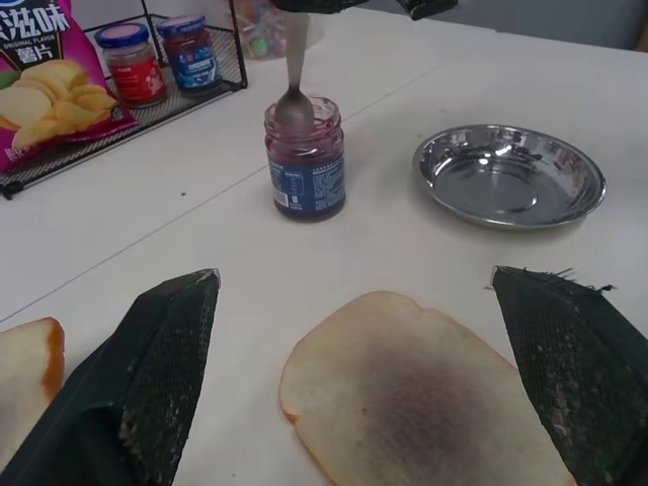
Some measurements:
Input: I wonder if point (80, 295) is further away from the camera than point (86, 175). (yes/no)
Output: no
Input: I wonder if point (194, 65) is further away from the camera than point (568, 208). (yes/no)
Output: yes
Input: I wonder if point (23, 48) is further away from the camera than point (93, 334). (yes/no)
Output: yes
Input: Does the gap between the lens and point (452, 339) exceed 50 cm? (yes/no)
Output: no
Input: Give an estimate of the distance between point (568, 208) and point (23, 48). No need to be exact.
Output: about 46 cm
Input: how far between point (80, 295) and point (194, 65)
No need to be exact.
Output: about 32 cm
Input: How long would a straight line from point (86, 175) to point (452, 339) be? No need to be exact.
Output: about 36 cm
